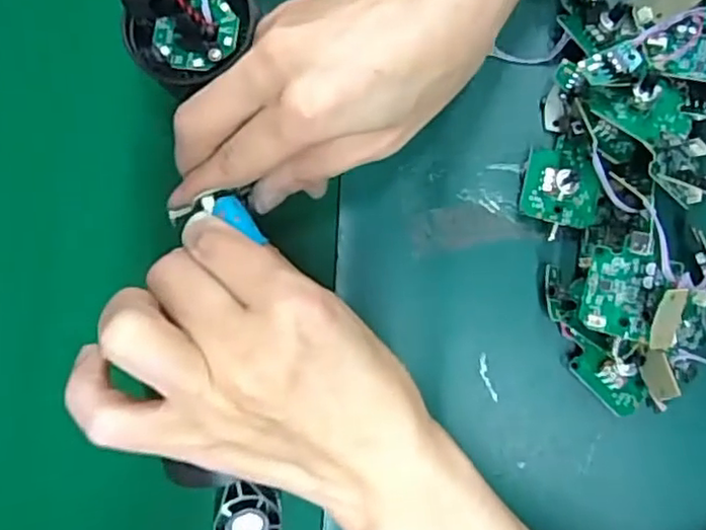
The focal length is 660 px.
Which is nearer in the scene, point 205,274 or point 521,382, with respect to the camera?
point 205,274

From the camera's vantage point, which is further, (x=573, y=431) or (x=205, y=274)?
(x=573, y=431)

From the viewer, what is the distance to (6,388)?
832 mm

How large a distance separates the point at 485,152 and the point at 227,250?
14.9 cm

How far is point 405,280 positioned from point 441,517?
11.8 centimetres

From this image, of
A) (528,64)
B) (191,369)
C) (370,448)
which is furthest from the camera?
(528,64)

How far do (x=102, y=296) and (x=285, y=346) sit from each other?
783 millimetres

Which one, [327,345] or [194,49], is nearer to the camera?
[327,345]

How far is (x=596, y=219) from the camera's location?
11.81 inches

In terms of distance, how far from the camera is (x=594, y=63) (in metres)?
0.27

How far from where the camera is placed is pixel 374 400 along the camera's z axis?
0.22 m

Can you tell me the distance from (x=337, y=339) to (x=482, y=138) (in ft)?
0.49

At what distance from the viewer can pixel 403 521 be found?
0.23m

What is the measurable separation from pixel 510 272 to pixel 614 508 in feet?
0.38

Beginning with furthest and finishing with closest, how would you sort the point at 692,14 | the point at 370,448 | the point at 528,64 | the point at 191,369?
the point at 528,64 > the point at 692,14 > the point at 370,448 > the point at 191,369

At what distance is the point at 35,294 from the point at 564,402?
73.5 centimetres

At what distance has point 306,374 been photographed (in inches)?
8.22

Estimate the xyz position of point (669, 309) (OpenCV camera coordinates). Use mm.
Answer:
(123, 17, 248)

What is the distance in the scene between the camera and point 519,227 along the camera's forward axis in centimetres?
31.1

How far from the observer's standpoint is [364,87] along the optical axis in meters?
0.22

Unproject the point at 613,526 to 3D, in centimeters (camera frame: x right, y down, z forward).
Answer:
(11.6, 11.6, 29.5)

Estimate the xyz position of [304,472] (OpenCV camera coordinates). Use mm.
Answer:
(-15, 68, 227)

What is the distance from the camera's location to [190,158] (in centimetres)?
25.7
